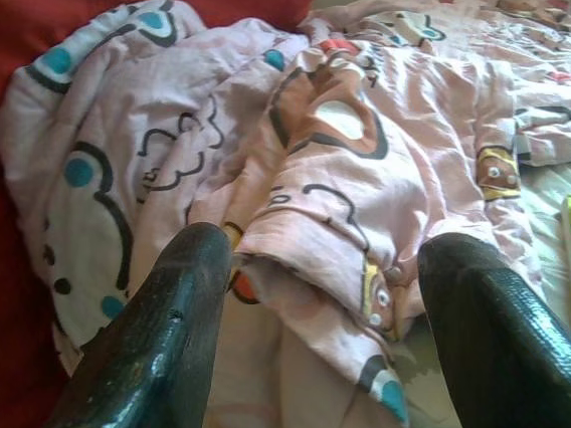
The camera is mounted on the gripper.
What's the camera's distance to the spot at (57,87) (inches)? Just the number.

15.1

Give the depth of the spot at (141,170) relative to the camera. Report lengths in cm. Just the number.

37.3

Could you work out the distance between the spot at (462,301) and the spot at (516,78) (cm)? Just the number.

69.3

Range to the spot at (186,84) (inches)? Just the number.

16.1

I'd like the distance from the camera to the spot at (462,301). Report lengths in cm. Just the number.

7.6

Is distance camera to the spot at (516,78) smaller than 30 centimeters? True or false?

false

